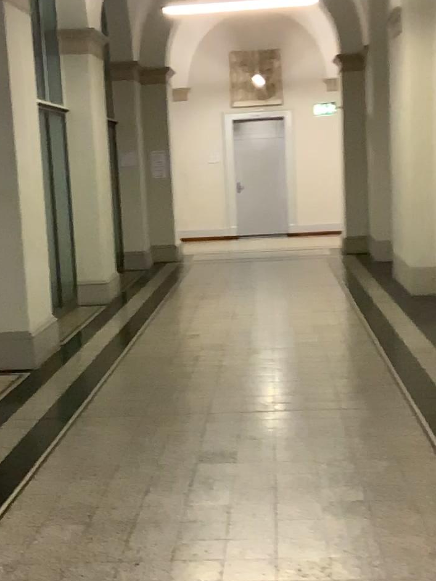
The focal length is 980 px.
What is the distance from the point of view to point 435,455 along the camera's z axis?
189 inches

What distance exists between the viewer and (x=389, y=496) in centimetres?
429

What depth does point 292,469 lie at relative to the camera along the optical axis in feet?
15.5

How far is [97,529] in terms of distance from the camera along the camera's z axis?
13.4ft
